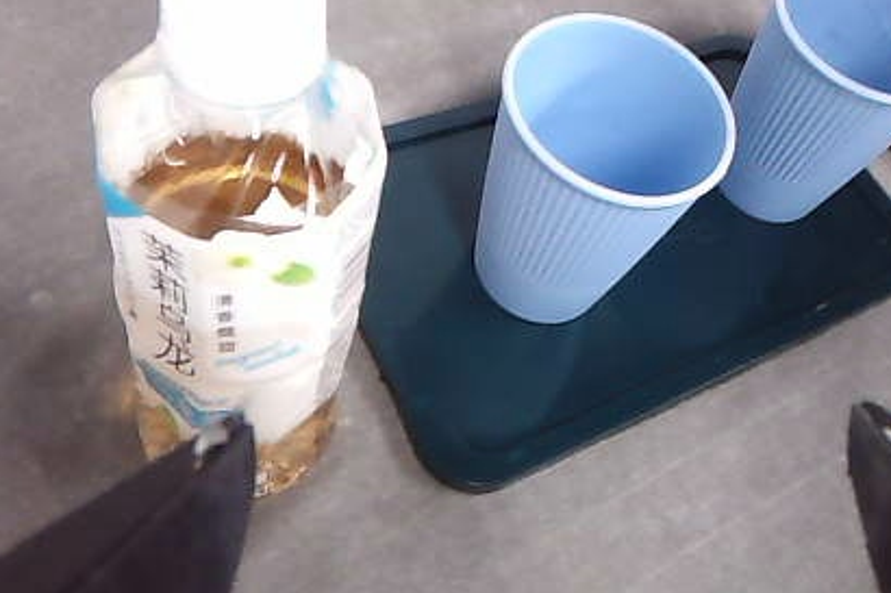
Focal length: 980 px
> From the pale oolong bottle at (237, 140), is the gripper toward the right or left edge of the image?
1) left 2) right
2
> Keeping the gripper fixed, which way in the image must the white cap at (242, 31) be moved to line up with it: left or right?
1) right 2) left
1
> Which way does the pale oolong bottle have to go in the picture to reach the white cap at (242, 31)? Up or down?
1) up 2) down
1
